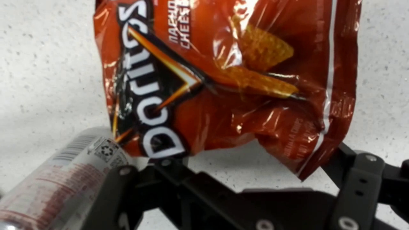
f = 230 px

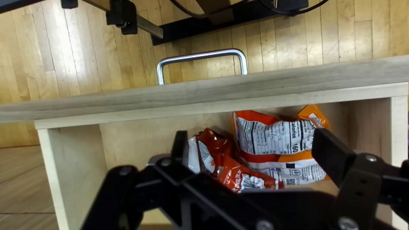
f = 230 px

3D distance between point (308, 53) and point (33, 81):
1.296 meters
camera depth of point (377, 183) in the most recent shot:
0.093 meters
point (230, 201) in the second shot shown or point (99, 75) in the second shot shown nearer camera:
Point (230, 201) in the second shot shown
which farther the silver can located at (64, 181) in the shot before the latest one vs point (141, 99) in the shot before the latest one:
The silver can located at (64, 181) in the shot before the latest one
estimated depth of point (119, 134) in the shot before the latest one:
0.117 meters
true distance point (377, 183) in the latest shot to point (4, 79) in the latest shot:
1.585 meters
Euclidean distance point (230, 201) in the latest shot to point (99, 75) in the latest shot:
1.159 meters
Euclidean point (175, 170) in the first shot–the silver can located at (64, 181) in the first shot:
0.080 meters
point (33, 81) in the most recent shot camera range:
1.178 meters
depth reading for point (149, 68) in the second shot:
1.050 meters
